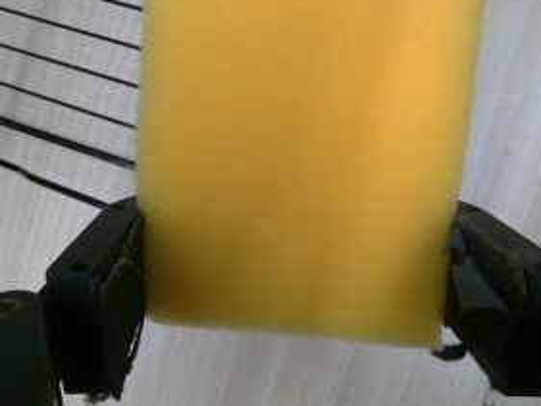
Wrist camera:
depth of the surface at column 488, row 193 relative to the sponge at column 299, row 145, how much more 4.6 inches
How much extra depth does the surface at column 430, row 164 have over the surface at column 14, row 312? 0.9 inches
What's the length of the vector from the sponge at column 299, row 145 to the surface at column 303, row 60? 0.7 inches
